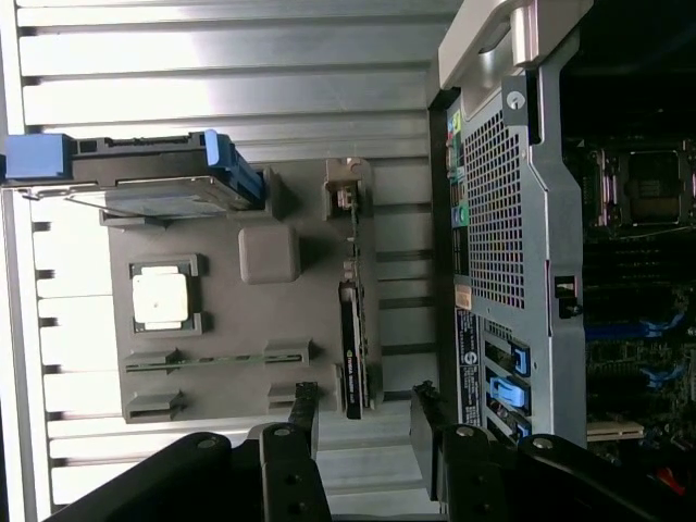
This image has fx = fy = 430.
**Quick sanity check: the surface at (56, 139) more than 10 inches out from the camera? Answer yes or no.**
no

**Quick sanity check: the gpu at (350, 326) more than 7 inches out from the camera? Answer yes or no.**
yes

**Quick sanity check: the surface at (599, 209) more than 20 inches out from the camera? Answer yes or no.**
no

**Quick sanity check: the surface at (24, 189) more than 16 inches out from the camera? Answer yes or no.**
no

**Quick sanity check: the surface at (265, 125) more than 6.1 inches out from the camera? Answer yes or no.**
yes

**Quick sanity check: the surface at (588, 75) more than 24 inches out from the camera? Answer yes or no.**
no

